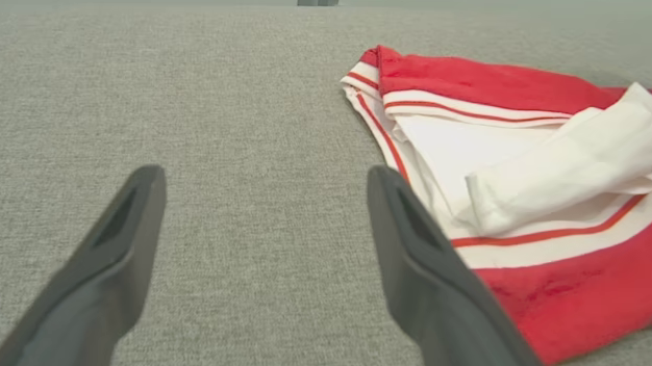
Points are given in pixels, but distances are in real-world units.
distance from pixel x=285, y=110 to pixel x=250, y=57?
Around 7 cm, point to point.
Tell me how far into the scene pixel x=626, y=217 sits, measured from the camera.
About 25 cm.
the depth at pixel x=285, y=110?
Roughly 29 cm from the viewpoint.
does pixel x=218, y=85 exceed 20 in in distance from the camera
Nope
